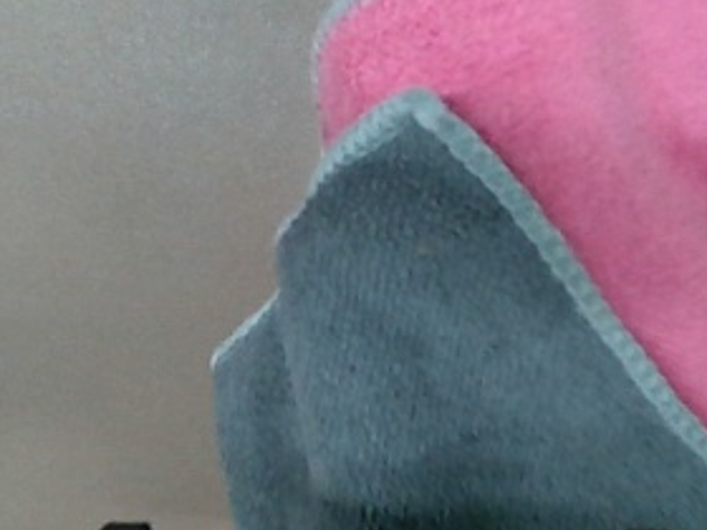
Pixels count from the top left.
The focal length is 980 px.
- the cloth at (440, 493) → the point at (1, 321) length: 8.0 inches.
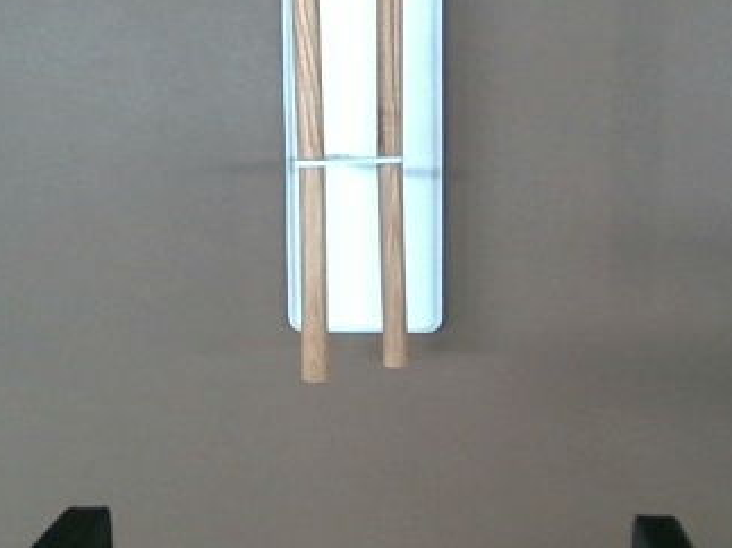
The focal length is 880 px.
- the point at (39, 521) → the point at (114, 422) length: 3.8 inches.
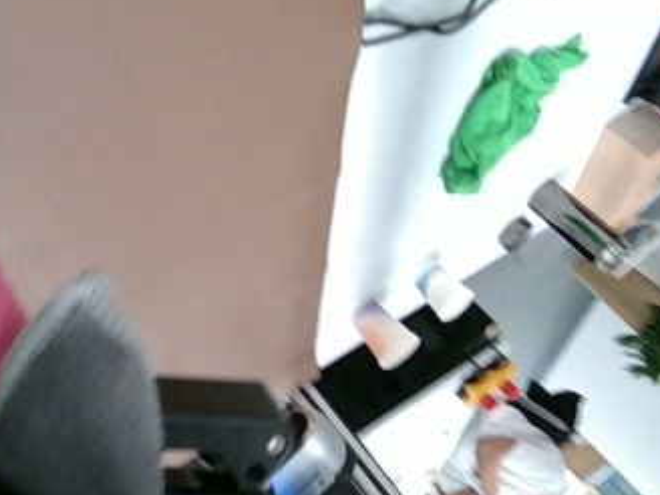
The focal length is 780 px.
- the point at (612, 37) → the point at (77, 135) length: 31.1 inches.
